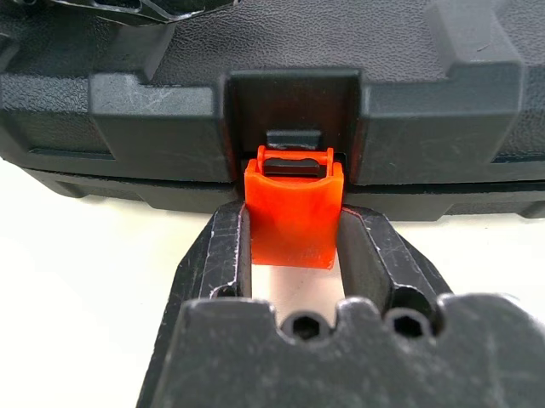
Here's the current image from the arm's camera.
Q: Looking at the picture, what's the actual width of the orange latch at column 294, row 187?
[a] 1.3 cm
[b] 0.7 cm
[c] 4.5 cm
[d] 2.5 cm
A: d
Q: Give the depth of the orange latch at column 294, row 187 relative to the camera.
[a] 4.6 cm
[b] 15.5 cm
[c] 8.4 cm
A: c
